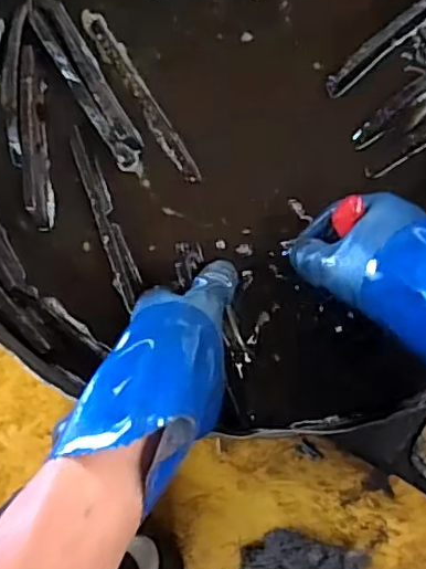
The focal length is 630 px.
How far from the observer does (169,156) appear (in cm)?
51.5

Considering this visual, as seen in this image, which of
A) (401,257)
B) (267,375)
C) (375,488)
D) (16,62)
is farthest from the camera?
(375,488)

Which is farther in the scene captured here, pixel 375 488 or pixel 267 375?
pixel 375 488

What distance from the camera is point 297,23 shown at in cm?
51.2

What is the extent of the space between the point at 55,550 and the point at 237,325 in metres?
0.220

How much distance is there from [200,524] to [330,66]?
1.965 feet

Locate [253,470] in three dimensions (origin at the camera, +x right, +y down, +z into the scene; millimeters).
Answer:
(55, 253, 826)

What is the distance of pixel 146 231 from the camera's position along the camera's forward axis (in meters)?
0.514

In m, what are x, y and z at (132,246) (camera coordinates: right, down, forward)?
(-0.062, -0.027, 0.514)

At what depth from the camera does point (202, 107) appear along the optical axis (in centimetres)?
51.8

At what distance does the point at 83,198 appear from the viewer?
1.716 ft

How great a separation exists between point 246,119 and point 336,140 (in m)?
0.072

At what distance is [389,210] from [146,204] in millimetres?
197

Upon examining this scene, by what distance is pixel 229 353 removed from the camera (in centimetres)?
47.9

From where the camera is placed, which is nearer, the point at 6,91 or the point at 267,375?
the point at 267,375

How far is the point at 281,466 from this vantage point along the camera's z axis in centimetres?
82.2

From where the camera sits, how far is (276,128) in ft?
1.666

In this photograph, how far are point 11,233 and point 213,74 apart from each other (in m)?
0.203

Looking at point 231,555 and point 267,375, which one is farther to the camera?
point 231,555

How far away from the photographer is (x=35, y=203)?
0.514 m

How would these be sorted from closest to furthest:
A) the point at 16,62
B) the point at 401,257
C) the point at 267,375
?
1. the point at 401,257
2. the point at 267,375
3. the point at 16,62

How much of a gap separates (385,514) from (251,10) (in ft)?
2.020

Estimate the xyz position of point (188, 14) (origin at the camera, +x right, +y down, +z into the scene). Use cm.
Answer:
(-1.7, -20.5, 52.6)
